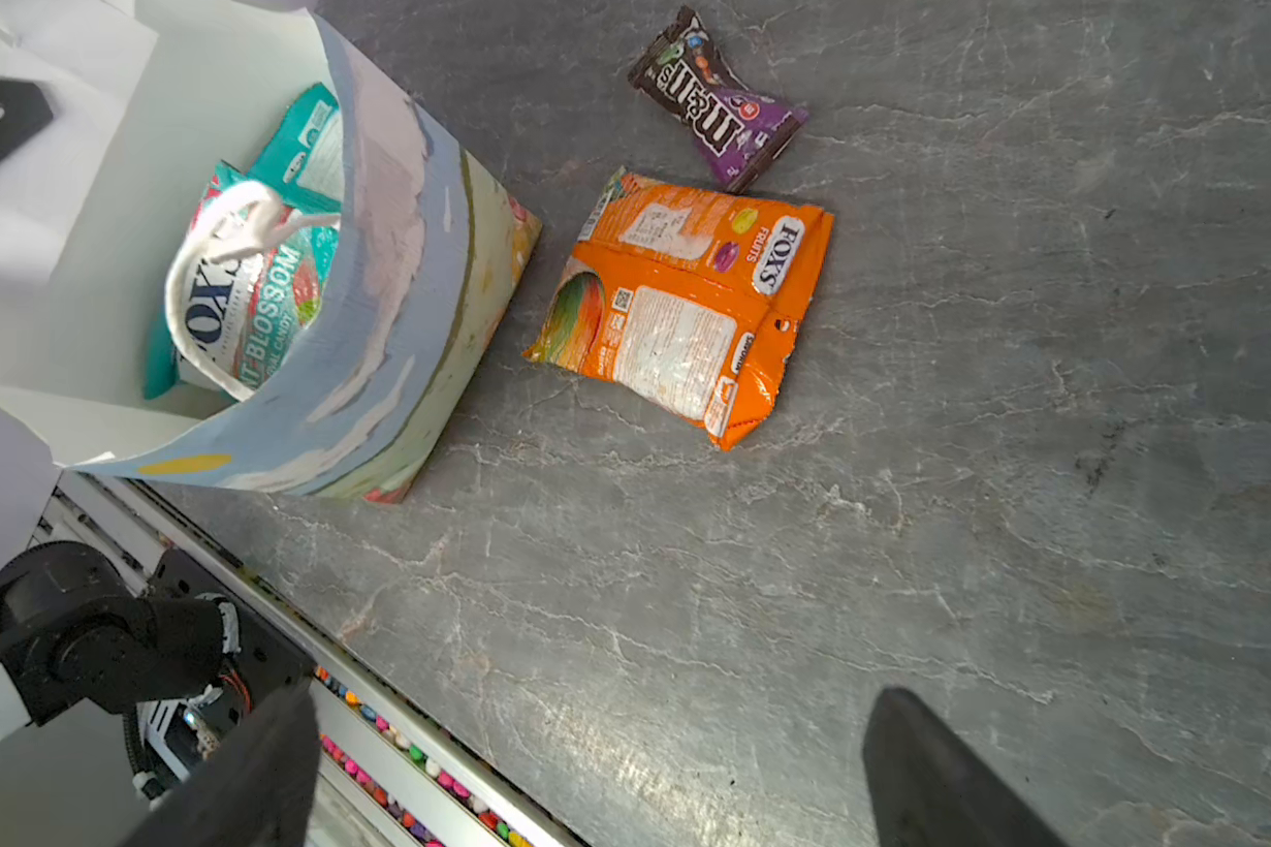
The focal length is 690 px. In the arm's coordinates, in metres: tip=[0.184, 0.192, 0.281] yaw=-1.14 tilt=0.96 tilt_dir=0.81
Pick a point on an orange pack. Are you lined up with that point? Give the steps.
Orange pack: at (681, 293)
Spot straight below the gripper: (871, 680)
Gap right in the picture ~ -0.067 m
Gap up in the picture ~ 0.180 m
Picture right, in the arm's axes = (cos(yaw), sin(yaw)) = (cos(-1.14), sin(-1.14)) = (0.418, -0.909)
Picture up, in the arm's axes = (-sin(yaw), cos(yaw)) = (0.909, 0.418)
Move = gap right * picture right + gap up * picture up = -0.067 * (0.418, -0.909) + 0.180 * (0.909, 0.418) = (0.136, 0.136) m
New position = tip + move = (0.184, 0.192) + (0.136, 0.136) = (0.320, 0.328) m
Distance to move = sqrt(0.136**2 + 0.136**2) = 0.192 m
Lined up (within 0.02 m)? 0.192 >= 0.02, so no
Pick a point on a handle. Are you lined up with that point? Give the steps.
Handle: at (259, 215)
Spot straight below the gripper: (871, 680)
Gap right in the picture ~ -0.233 m
Gap up in the picture ~ 0.195 m
Picture right, in the arm's axes = (cos(yaw), sin(yaw)) = (cos(-1.14), sin(-1.14)) = (0.418, -0.909)
Picture up, in the arm's axes = (-sin(yaw), cos(yaw)) = (0.909, 0.418)
Move = gap right * picture right + gap up * picture up = -0.233 * (0.418, -0.909) + 0.195 * (0.909, 0.418) = (0.080, 0.293) m
New position = tip + move = (0.184, 0.192) + (0.080, 0.293) = (0.264, 0.485) m
Distance to move = sqrt(0.080**2 + 0.293**2) = 0.304 m
Lined up (within 0.02 m)? 0.304 >= 0.02, so no
